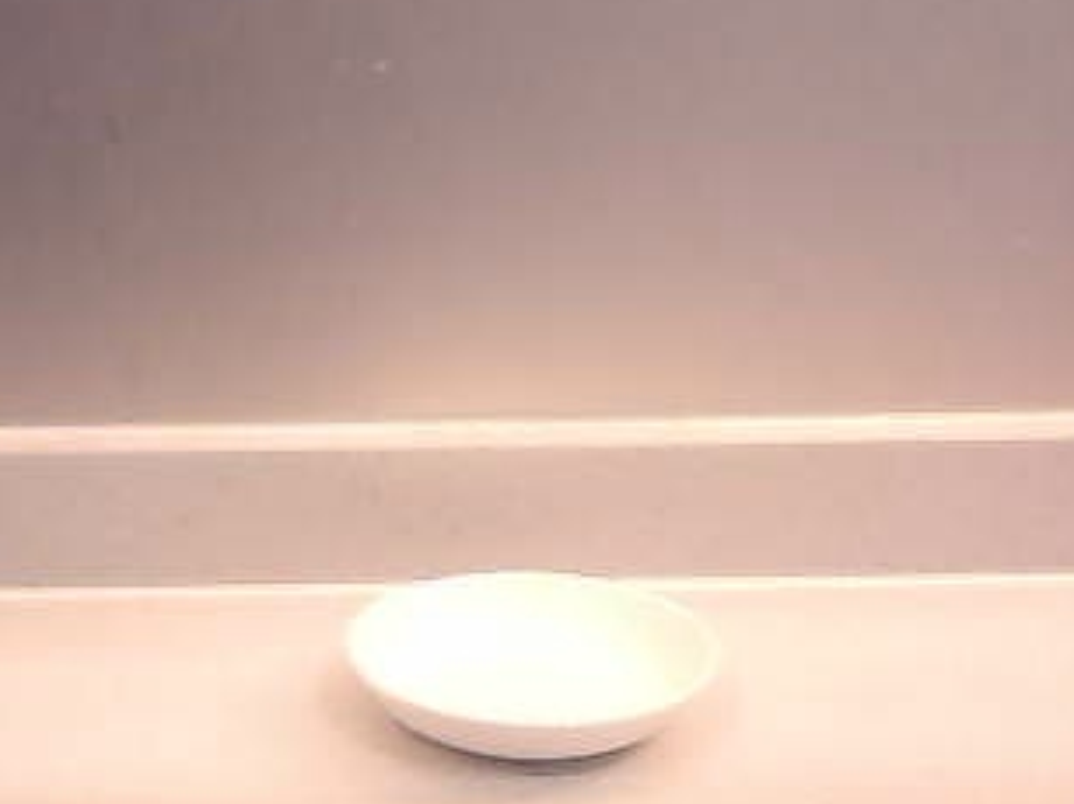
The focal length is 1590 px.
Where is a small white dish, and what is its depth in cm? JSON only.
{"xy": [495, 662], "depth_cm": 46.1}
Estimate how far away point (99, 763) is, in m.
0.418
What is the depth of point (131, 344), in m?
0.515
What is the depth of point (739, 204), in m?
0.503
